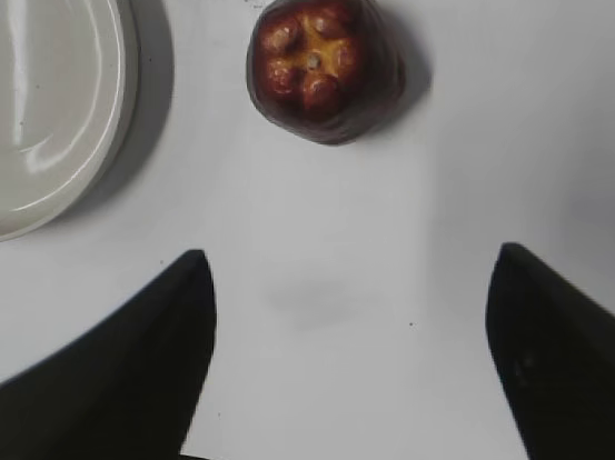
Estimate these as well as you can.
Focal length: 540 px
Measured at the fingertips, my distance to the plate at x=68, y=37 is 0.247 meters.
